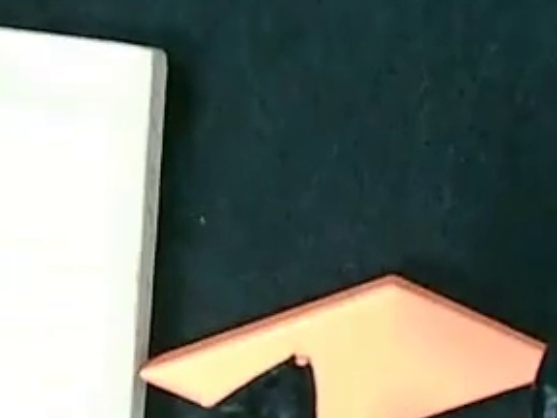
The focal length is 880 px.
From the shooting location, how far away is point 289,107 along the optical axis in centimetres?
15.4

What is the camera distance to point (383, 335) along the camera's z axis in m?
0.150

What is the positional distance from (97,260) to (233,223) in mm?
25

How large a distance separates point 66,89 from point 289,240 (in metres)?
0.045

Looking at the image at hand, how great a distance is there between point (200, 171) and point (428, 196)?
0.040 metres

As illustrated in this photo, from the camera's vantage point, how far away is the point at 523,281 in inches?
6.07

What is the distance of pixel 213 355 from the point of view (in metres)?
0.155

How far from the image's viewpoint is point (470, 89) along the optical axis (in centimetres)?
15.0

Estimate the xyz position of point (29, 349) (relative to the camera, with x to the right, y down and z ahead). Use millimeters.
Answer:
(-45, 26, 165)

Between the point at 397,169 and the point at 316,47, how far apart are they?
25 millimetres

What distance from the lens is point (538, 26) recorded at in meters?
0.147

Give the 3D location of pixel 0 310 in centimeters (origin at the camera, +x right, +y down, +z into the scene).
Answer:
(-5.0, 1.9, 16.5)

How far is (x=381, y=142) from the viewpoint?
0.153 metres

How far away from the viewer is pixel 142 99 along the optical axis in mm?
154

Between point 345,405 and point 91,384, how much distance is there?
1.86 inches

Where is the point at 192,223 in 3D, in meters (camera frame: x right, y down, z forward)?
(-0.015, 0.003, 0.159)

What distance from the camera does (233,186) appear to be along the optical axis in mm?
157

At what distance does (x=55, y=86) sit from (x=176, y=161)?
0.023 meters
